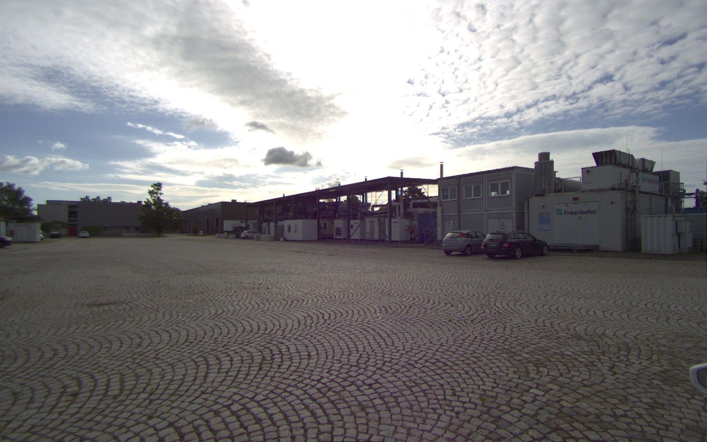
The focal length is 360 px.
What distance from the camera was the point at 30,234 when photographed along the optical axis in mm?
52485

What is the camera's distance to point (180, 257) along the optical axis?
1780 centimetres

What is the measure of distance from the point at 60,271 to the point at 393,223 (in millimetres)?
32664

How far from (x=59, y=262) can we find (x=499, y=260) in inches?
764

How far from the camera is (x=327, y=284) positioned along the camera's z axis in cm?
855

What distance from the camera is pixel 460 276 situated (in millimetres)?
10150

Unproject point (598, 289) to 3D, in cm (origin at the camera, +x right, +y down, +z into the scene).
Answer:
(554, 144, 829)

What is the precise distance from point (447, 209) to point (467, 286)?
23824 mm

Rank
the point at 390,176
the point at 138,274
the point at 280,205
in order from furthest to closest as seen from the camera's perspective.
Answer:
1. the point at 280,205
2. the point at 390,176
3. the point at 138,274

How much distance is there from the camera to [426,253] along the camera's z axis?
22.2 metres

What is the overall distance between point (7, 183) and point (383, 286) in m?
105

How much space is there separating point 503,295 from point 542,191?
20425 mm

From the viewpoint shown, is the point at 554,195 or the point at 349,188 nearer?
the point at 554,195

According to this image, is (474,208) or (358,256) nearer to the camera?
(358,256)

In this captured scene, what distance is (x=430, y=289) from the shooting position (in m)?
8.01

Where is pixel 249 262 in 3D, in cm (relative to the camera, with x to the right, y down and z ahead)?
(-451, 156, 1526)

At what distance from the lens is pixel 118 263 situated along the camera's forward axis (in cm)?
1468

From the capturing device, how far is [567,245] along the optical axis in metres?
23.6

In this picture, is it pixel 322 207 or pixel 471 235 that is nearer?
pixel 471 235

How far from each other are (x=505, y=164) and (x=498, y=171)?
2.47ft

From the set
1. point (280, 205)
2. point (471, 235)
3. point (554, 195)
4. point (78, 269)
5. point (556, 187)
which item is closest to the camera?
point (78, 269)

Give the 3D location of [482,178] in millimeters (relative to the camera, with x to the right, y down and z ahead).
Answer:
(9960, -3435, 28645)

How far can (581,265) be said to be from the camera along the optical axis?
48.8 ft
